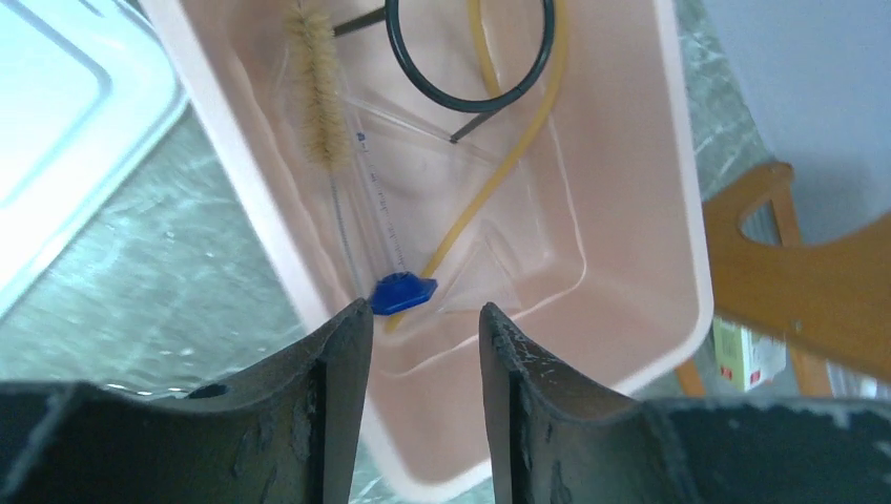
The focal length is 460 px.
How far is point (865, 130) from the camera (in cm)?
37.2
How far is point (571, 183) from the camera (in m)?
0.329
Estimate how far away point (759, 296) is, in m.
0.319
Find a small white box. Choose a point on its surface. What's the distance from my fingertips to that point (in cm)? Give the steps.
Where the fingertips would meet: pixel (425, 308), depth: about 14.9 cm
Small white box: pixel (750, 354), depth: about 43.7 cm
Forward = object depth - fingertip depth = 43.7 - 14.9 = 28.8 cm
Right of the fingertips: about 30.5 cm
Down from the fingertips: about 8.0 cm
Straight-line distance = sqrt(forward^2 + right^2 + down^2) = sqrt(28.8^2 + 30.5^2 + 8.0^2) = 42.7 cm
